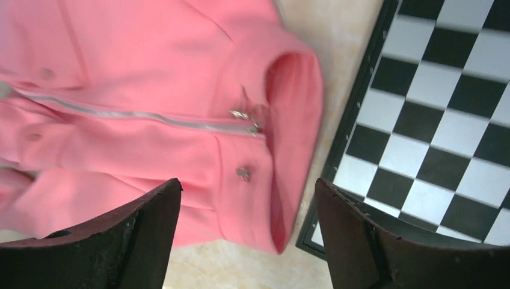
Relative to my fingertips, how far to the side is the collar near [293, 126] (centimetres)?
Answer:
Right 4.9 cm
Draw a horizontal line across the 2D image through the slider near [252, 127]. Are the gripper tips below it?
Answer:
Yes
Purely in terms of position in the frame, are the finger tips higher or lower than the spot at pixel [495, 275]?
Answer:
Higher
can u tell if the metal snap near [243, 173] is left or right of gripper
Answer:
Left
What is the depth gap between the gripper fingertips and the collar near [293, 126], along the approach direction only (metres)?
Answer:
0.131 m
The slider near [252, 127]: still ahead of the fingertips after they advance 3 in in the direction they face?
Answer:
Yes
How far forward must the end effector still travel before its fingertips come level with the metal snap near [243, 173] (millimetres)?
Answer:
102 mm
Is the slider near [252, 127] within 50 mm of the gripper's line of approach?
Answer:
No
